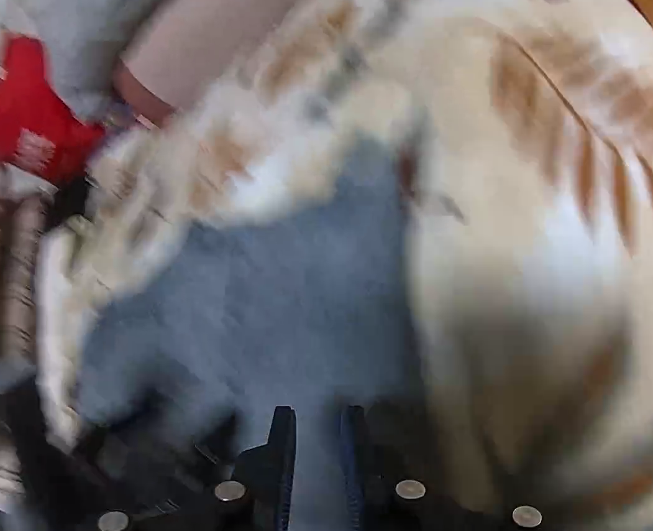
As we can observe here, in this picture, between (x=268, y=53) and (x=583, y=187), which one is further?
(x=268, y=53)

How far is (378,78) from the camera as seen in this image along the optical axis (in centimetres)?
25.4

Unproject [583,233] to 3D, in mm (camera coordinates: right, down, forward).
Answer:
(99, -16, 123)

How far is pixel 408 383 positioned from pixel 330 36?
0.34 metres

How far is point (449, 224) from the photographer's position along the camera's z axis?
0.17 meters

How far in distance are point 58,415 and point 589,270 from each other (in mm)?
719

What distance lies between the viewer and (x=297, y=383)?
0.18 metres

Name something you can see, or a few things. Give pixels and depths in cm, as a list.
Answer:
- red bag (25, 120): 58.0 cm

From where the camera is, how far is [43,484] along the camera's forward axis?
11.6 cm

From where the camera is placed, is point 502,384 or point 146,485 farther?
point 146,485

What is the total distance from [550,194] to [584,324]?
5.4 centimetres

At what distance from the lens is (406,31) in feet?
0.80

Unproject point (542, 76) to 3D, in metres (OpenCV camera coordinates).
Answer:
(0.102, -0.093, 0.145)

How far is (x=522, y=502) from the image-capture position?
0.328ft

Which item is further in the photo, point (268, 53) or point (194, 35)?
point (194, 35)

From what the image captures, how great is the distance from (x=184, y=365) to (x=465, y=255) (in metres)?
0.20

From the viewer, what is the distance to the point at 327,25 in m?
0.36

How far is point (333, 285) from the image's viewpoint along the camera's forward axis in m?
0.20
